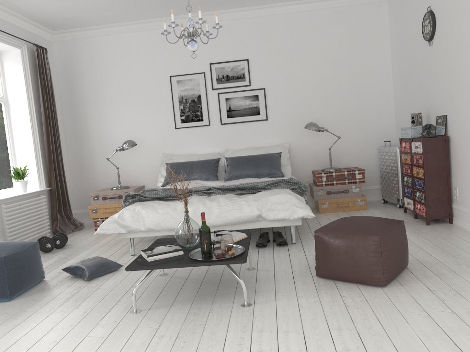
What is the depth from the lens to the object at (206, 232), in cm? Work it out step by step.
Edge pixels: (202, 212), (207, 257)
True span across the line of sight: about 31.4 cm
Span in the image = sqrt((207 - 202)^2 + (257 - 212)^2) = 45 px
Focal length: about 410 px
Depth = focal length * true span / span in the image = 410 * 31.4 / 45 = 286.1 cm
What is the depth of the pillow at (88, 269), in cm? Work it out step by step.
Edge pixels: (62, 270), (122, 265)
True span across the line of sight: about 55.6 cm
Span in the image = sqrt((122 - 62)^2 + (270 - 265)^2) = 60 px
Depth = focal length * true span / span in the image = 410 * 55.6 / 60 = 379.9 cm
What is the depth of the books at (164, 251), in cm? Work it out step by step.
Edge pixels: (142, 253), (179, 246)
True span across the line of sight: about 27.2 cm
Span in the image = sqrt((179 - 142)^2 + (253 - 246)^2) = 38 px
Depth = focal length * true span / span in the image = 410 * 27.2 / 38 = 293.5 cm
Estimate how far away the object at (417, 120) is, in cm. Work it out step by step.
Edge pixels: (416, 112), (416, 126)
True span across the line of sight: about 15.7 cm
Span in the image = 126 - 112 = 14 px
Depth = focal length * true span / span in the image = 410 * 15.7 / 14 = 459.8 cm
